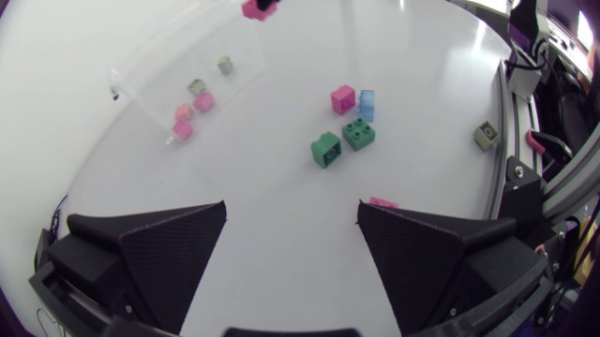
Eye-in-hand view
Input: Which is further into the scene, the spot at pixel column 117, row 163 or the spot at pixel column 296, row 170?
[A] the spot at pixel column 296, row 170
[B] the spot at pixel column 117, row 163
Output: [B] the spot at pixel column 117, row 163
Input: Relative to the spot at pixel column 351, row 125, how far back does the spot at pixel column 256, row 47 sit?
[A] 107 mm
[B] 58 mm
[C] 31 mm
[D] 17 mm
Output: [A] 107 mm
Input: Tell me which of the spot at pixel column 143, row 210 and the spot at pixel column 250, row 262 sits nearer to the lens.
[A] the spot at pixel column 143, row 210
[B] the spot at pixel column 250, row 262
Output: [B] the spot at pixel column 250, row 262
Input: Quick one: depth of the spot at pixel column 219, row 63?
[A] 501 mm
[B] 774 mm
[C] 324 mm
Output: [C] 324 mm
